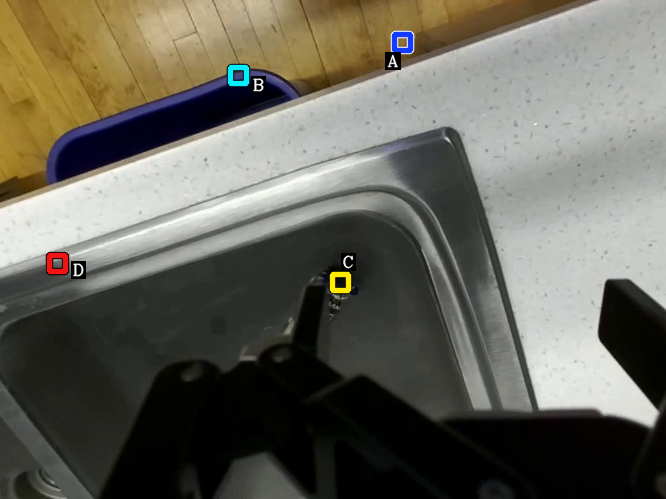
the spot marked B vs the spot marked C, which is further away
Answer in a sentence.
Comparing the spot marked B with the spot marked C, the object at greater depth is the spot marked B.
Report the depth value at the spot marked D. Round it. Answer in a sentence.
The photo places the spot marked D at a depth of 14 in.
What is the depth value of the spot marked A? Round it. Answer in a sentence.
Seen from the camera, the spot marked A lies at a depth of 45 in.
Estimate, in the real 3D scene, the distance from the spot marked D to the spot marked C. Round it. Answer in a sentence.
The real-world distance between the spot marked D and the spot marked C is approximately 10 in.
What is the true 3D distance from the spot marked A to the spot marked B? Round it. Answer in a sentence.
Measured in 3D, the distance from the spot marked A to the spot marked B is 23 in.
